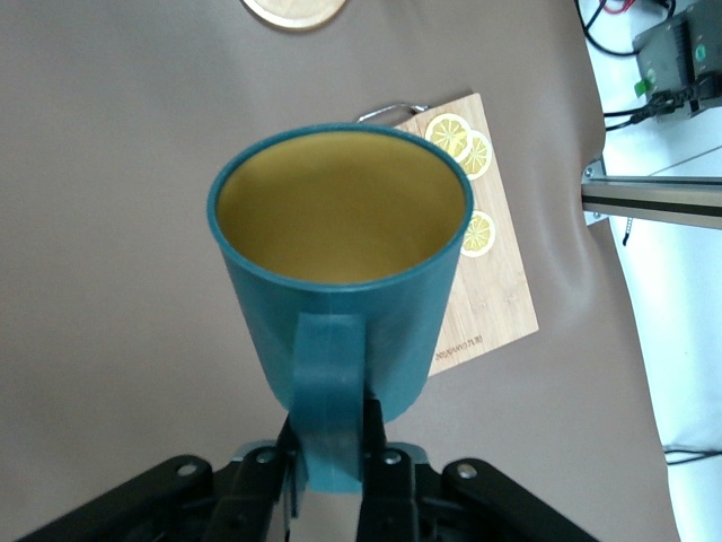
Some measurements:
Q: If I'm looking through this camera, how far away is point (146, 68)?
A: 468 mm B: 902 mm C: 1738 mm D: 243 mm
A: A
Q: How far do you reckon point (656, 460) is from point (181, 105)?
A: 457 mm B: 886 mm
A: B
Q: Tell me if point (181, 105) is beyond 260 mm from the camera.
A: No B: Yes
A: B
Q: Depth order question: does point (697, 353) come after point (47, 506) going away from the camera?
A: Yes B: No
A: A
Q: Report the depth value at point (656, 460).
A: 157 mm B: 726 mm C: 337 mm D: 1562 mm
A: B
